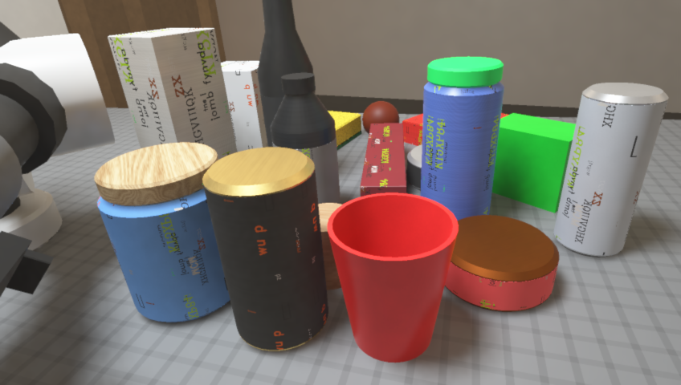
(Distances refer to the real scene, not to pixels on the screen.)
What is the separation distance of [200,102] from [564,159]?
348 millimetres

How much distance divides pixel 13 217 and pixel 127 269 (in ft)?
0.664

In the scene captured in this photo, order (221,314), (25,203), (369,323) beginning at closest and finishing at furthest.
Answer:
(369,323) < (221,314) < (25,203)

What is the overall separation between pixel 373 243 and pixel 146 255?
0.495 ft

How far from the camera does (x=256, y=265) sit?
23.4cm

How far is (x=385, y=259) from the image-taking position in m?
0.208

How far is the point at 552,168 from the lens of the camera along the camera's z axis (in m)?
0.390

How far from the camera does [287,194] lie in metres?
0.220

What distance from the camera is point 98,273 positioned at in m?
0.359

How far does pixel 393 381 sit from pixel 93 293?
0.253 metres

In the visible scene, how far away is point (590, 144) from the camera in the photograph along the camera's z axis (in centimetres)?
30.4

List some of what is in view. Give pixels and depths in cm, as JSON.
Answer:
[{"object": "box", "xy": [175, 87], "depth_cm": 36.7}, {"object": "jar", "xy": [461, 133], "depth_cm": 33.2}, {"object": "can", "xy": [270, 245], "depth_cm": 22.8}]

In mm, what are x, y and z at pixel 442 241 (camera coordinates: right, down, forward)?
(63, 30, 253)

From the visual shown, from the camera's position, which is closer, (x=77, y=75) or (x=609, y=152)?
(x=609, y=152)

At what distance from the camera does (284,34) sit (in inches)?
16.00

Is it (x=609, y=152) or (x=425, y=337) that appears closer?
(x=425, y=337)

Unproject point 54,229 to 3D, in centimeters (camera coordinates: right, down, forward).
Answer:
(-29.5, 3.8, 41.8)

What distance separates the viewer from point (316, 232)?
0.822 feet
